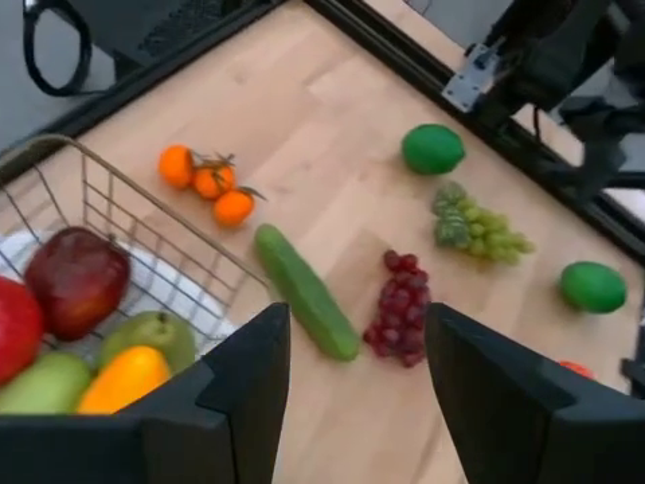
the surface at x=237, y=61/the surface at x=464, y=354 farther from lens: surface at x=237, y=61
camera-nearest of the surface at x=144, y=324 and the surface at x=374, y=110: surface at x=144, y=324
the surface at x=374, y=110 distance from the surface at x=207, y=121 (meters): 0.25
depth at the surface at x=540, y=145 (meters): 0.71
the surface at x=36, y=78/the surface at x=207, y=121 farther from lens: surface at x=36, y=78
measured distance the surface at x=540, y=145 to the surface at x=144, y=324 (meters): 0.66
